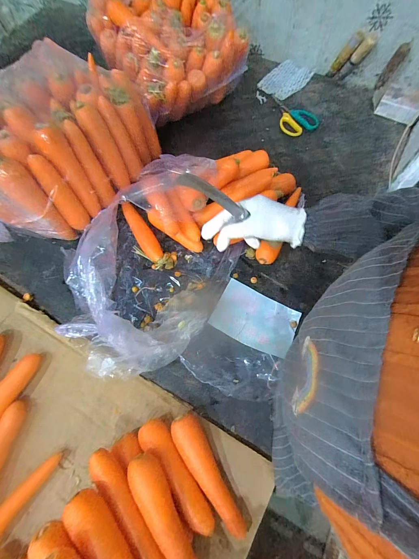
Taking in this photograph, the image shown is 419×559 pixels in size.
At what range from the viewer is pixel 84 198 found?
0.448m

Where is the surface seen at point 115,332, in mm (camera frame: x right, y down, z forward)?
(-137, 77, 359)

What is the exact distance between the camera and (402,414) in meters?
0.139

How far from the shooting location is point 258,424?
0.383m

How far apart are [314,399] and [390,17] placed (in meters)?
0.758

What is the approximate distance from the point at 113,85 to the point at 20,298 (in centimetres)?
41.2

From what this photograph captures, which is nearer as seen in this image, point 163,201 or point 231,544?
point 231,544

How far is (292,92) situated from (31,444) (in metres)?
0.901

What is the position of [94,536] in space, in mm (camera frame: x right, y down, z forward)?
(-126, 280, 270)

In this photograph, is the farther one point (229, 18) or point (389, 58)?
point (389, 58)

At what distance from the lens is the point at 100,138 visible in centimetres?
43.2

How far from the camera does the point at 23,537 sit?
1.126 ft

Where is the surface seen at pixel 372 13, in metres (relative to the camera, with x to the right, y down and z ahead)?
(0.333, -0.545, 0.506)

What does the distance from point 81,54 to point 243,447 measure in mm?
1149

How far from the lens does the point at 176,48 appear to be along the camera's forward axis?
48.1cm

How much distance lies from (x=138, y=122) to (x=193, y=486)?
1.996 ft

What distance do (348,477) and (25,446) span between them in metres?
0.452

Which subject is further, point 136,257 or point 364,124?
point 364,124

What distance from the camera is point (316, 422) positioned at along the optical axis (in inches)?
6.89

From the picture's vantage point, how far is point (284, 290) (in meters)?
0.460

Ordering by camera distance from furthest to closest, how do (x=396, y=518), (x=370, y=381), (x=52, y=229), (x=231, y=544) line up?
(x=52, y=229) > (x=231, y=544) > (x=370, y=381) > (x=396, y=518)

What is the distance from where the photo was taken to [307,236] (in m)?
0.345

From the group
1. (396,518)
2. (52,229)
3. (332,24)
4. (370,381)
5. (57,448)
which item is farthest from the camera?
(332,24)
